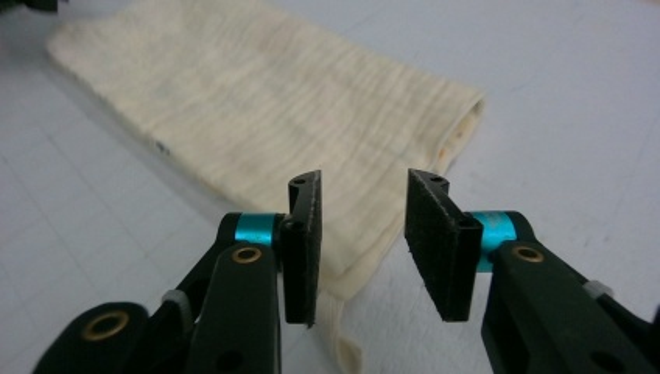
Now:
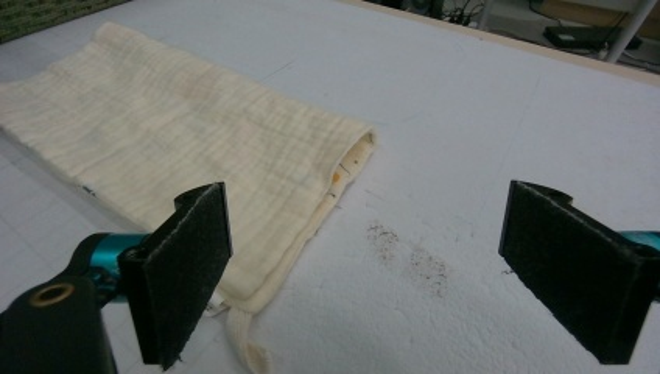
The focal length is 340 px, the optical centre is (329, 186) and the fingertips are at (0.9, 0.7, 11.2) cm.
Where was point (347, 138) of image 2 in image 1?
[457, 106]
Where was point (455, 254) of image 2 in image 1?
[584, 262]
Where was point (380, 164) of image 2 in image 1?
[486, 140]
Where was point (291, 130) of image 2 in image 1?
[386, 92]
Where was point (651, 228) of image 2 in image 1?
out of view
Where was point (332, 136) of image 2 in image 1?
[436, 103]
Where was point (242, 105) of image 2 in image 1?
[326, 61]
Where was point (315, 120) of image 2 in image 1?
[414, 83]
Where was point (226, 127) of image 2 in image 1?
[309, 85]
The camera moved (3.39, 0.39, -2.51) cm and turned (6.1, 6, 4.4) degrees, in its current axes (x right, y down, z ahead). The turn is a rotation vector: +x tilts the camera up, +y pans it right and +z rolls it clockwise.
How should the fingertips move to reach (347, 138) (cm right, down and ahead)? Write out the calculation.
Same point in image 1: (457, 106)
Lens distortion: small
With the camera's turn undone = (457, 106) rotated by (-6.1, -6, -4.4) degrees = (411, 138)
Shift in x = 411 - 347 = 64 px
Pixels from centre = 411 - 329 = 82 px
Depth = (focal length · move right - pixels from centre · move ahead) / shift = (340 · 3.39 - 82 · (-2.51)) / 64 = (1152.6 - (-205.82)) / 64 = 1358.42 / 64 = 21.2 cm
Right of the camera = (x - centre x) · depth / focal length = (347 - 329) · 21.2 / 340 = 1.1 cm
Down from the camera = (y - centre y) · depth / focal length = (138 - 186) · 21.2 / 340 = -3.0 cm
From the fingertips = (right, down, depth) - fingertips = (1.1, -3.0, 21.2) - (0.9, 0.7, 11.2) = (0.2, -3.7, 10.0) cm
Is that point where the fingertips would close? no
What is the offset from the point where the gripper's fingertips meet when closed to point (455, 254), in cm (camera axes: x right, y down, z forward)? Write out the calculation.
Same point in image 1: (584, 262)
Lens distortion: small
With the camera's turn undone = (584, 262) rotated by (-6.1, -6, -4.4) degrees = (544, 276)
Shift in x = 544 - 455 = 89 px
Pixels from centre = 544 - 329 = 215 px
Depth = (focal length · move right - pixels from centre · move ahead) / shift = (340 · 3.39 - 215 · (-2.51)) / 89 = (1152.6 - (-539.65)) / 89 = 1692.25 / 89 = 19.0 cm
Right of the camera = (x - centre x) · depth / focal length = (455 - 329) · 19.0 / 340 = 7.0 cm
Down from the camera = (y - centre y) · depth / focal length = (254 - 186) · 19.0 / 340 = 3.8 cm
From the fingertips = (right, down, depth) - fingertips = (7.0, 3.8, 19.0) - (0.9, 0.7, 11.2) = (6.1, 3.1, 7.8) cm
Is that point where the fingertips would close? no
